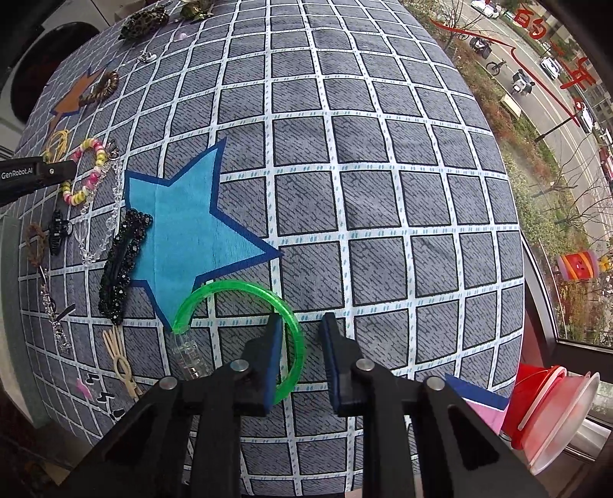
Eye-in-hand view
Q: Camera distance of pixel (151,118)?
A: 14 cm.
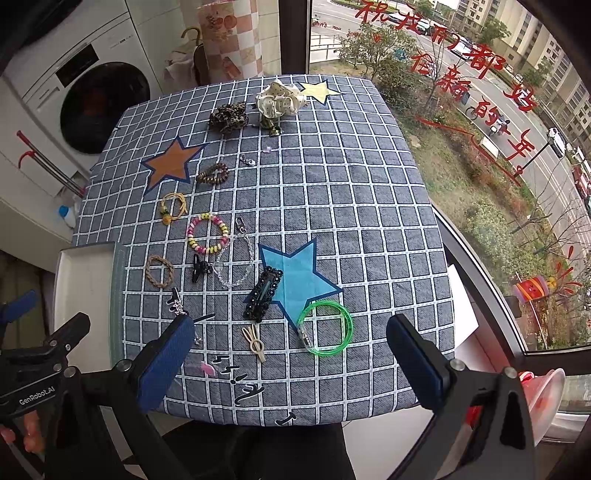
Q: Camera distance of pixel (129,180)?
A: 39 cm.
